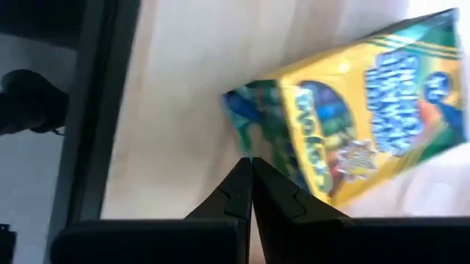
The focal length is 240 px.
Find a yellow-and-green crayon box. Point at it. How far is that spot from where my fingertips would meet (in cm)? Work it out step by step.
Where the fingertips would meet: pixel (256, 171), depth ≈ 10.9 cm
Yellow-and-green crayon box: pixel (368, 98), depth ≈ 10.4 cm
Forward = object depth − fingertip depth = 10.4 − 10.9 = -0.5 cm
Right of the fingertips ≈ 4.8 cm
Down from the fingertips ≈ -3.2 cm
Total distance = √(forward² + right² + down²) = √((-0.5)² + 4.8² + (-3.2)²) = 5.8 cm
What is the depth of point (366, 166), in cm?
11.0
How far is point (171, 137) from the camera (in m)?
0.110
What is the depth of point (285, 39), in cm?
11.5
